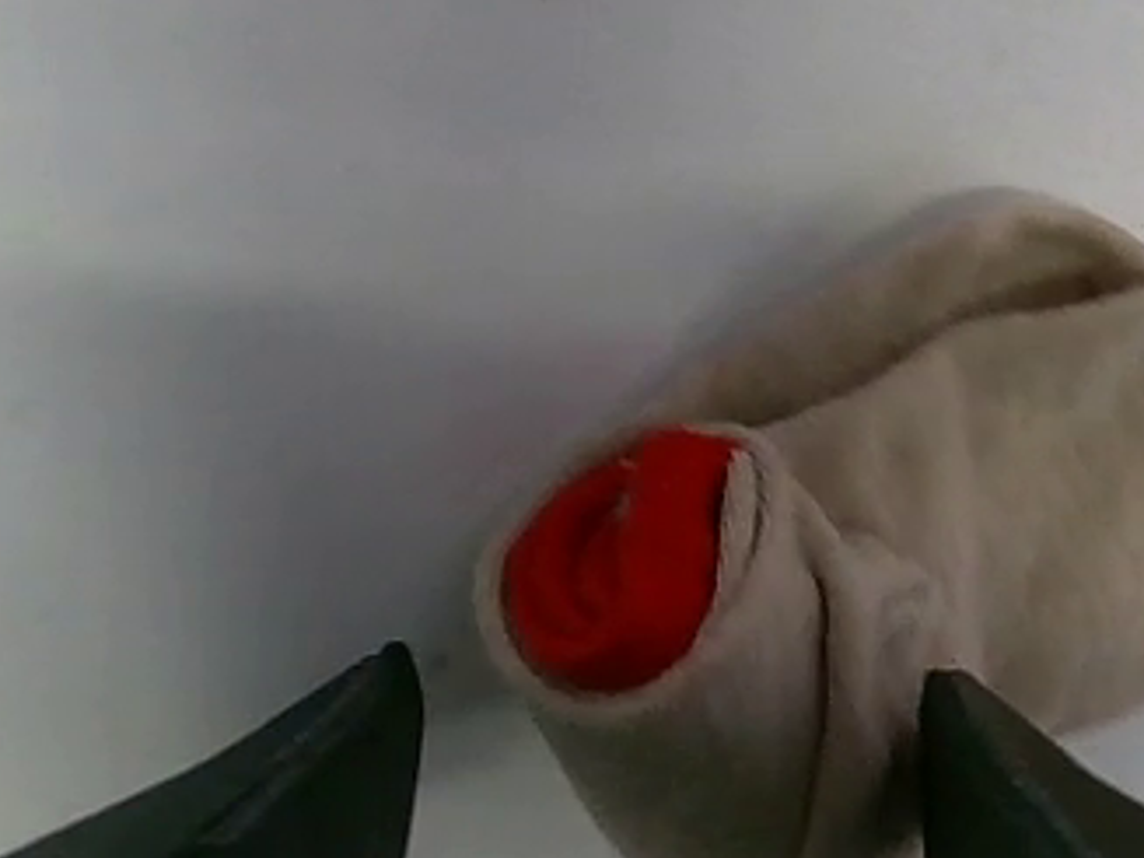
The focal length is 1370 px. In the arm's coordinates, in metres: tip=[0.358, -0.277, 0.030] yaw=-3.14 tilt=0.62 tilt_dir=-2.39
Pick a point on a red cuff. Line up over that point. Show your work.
Red cuff: at (613, 565)
Where the gripper would land: (668, 693)
Error right in the image ≈ -0.007 m
Error up in the image ≈ 0.019 m
Image right, in the arm's axes = (cos(yaw), sin(yaw)) = (cos(-3.14), sin(-3.14)) = (-1.000, -0.002)
Image up, in the arm's axes = (-sin(yaw), cos(yaw)) = (0.002, -1.000)
Move = error right * image right + error up * image up = -0.007 * (-1.000, -0.002) + 0.019 * (0.002, -1.000) = (0.007, -0.019) m
Target = tip + move = (0.358, -0.277) + (0.007, -0.019) = (0.365, -0.296) m
Distance to move = sqrt(0.007^2 + (-0.019)^2) = 0.02025 m
Lined up already (within 0.02 m)? 0.02025 >= 0.02, so no
